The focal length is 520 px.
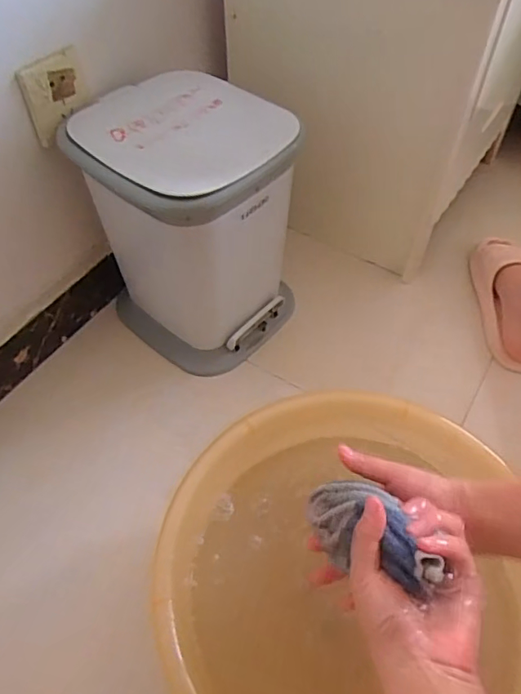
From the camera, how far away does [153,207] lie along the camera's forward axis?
516 mm

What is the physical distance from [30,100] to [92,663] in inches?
24.00

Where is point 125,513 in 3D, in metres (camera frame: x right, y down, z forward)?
(-0.178, 0.220, 0.686)

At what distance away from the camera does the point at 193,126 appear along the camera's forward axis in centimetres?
58.8

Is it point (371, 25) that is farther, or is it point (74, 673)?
point (371, 25)

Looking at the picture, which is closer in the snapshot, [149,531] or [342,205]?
[149,531]

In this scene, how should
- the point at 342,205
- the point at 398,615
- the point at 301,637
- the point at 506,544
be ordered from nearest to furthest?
the point at 398,615 → the point at 506,544 → the point at 301,637 → the point at 342,205

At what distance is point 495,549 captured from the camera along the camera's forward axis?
0.430m

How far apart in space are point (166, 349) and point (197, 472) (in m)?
0.269

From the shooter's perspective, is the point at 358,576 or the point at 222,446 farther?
the point at 222,446

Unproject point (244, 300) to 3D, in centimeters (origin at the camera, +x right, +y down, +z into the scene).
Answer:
(-2.3, -6.8, 75.5)

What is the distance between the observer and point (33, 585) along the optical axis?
0.612 m

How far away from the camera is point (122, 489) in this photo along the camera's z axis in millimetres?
701

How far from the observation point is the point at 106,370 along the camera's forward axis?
0.748 metres

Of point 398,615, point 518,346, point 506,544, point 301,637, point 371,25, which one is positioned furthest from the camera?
point 518,346

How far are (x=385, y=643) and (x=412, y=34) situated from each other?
25.53 inches

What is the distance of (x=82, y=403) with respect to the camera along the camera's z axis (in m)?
0.731

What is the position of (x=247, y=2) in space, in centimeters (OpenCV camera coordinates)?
(-1.6, -44.1, 66.6)

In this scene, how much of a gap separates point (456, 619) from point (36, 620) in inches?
18.65

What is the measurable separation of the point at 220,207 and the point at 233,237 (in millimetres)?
169

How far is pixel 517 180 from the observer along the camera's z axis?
1.074 m

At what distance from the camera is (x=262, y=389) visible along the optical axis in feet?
2.490

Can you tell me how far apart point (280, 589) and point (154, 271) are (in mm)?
421
